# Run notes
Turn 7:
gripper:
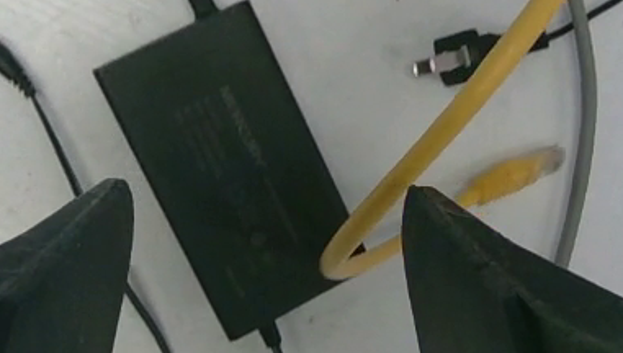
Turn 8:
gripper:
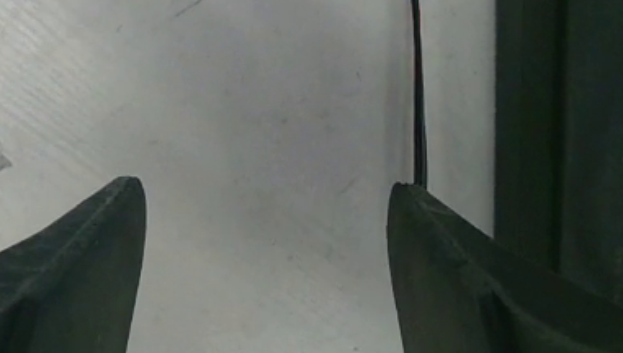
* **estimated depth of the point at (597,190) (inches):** 7.0
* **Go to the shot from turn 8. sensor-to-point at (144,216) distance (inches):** 5.7
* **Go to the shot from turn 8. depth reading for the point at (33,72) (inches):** 7.0
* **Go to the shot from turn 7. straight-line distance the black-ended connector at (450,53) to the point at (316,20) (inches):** 2.1
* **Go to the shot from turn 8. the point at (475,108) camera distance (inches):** 8.0
